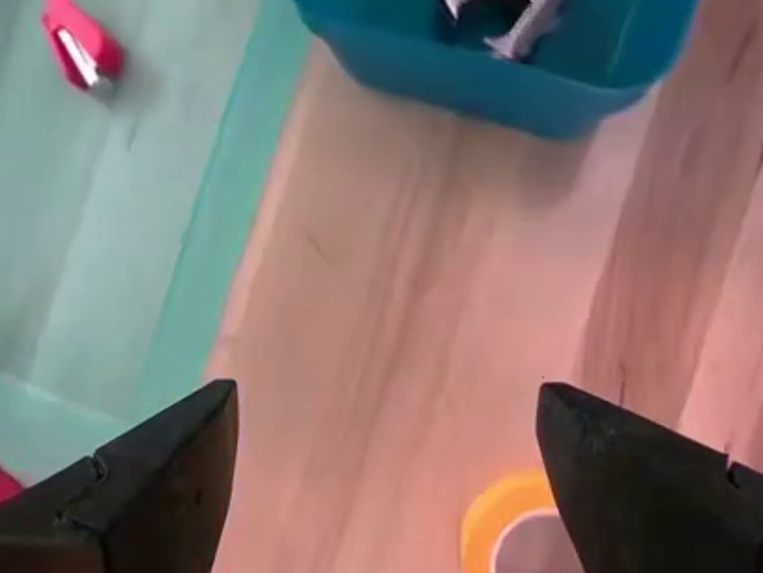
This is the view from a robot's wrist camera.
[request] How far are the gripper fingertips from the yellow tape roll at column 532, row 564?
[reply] approximately 6.5 in
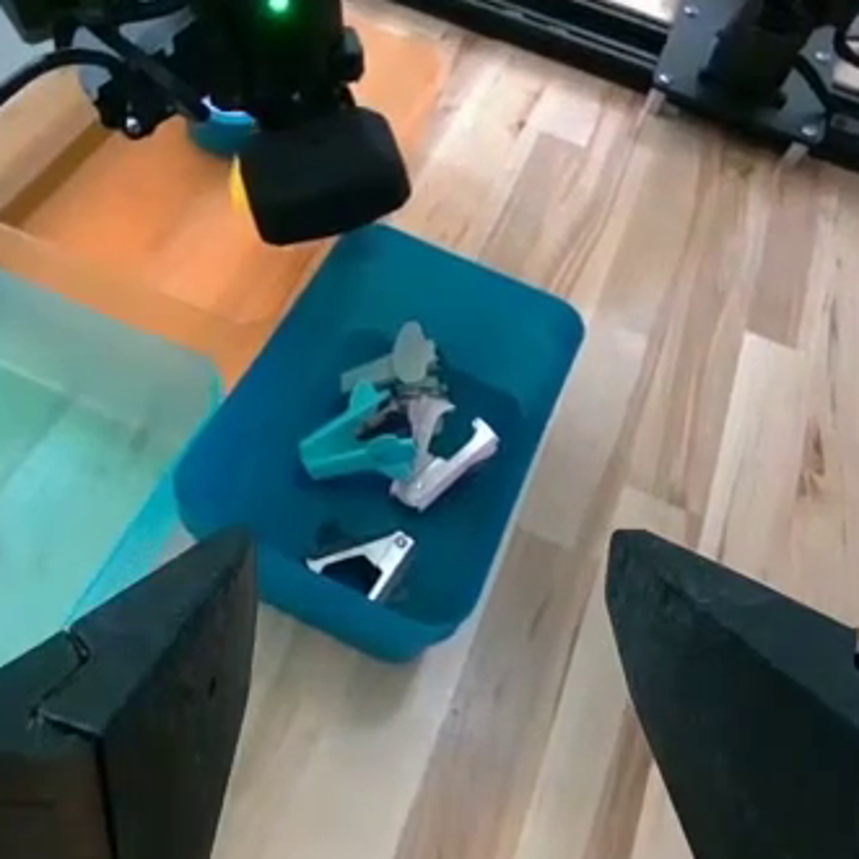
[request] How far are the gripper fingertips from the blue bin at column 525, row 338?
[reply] approximately 13.1 in
